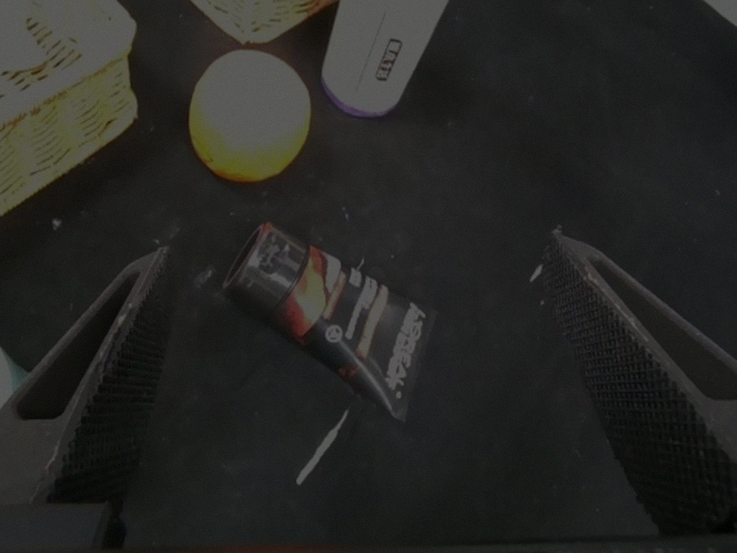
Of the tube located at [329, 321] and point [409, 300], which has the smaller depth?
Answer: the tube located at [329, 321]
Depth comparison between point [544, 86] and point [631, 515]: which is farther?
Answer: point [544, 86]
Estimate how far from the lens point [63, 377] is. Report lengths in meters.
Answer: 0.078 meters
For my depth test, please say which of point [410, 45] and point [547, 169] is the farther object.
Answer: point [547, 169]
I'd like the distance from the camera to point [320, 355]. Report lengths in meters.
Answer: 0.276 meters
